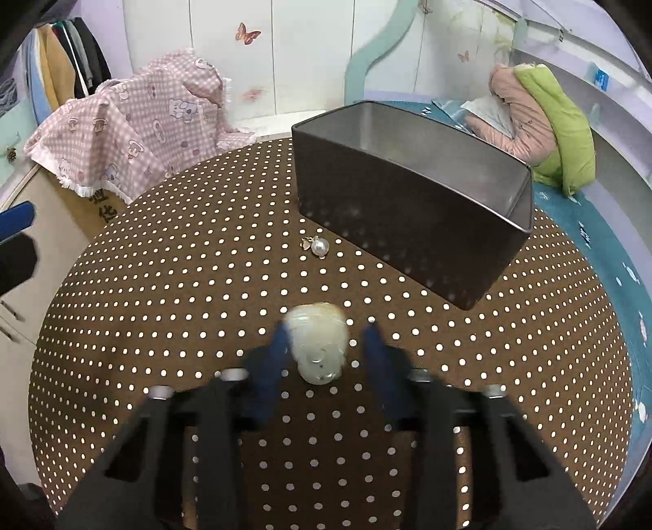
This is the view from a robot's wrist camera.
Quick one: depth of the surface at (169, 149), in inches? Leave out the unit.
26.4
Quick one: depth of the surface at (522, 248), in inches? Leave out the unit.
6.5
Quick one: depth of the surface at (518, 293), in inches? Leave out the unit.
5.5
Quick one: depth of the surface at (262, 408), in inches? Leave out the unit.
2.6
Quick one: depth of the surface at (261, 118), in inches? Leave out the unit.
44.7
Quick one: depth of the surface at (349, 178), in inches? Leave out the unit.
5.2
